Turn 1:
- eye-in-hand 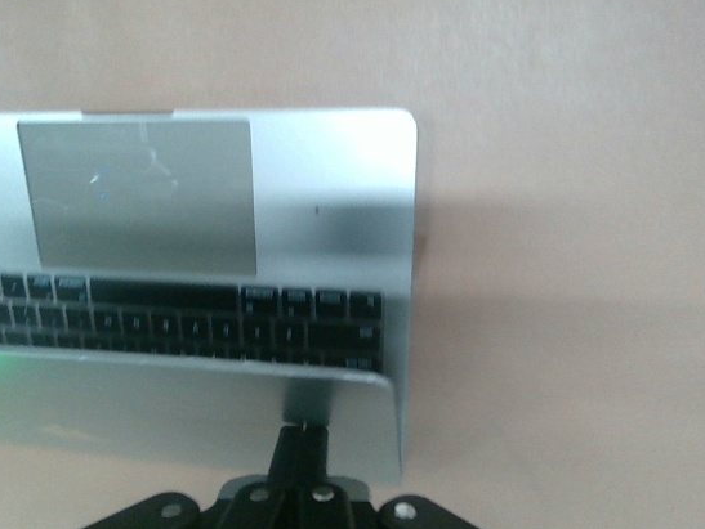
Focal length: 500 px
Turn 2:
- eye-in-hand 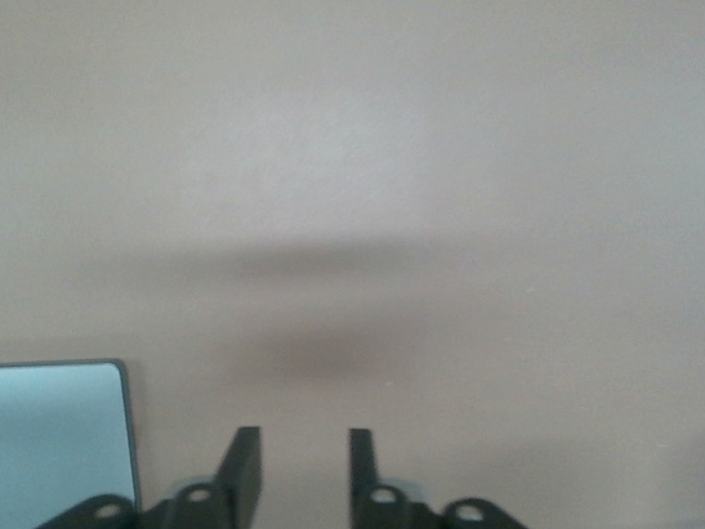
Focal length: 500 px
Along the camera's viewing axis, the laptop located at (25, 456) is 0.417 m out.
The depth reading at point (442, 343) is 0.440 m.
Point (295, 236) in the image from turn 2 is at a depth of 0.420 m.
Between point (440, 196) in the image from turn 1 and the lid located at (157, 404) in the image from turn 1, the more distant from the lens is point (440, 196) in the image from turn 1.
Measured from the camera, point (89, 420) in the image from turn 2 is 0.417 m away.
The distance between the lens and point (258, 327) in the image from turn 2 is 0.427 m.
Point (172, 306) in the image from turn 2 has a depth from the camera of 0.419 m.
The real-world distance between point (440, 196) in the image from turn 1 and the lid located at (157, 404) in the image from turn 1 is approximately 0.166 m.
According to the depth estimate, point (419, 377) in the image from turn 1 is 0.283 m from the camera.
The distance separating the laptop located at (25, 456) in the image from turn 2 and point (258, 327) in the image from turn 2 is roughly 0.232 m.
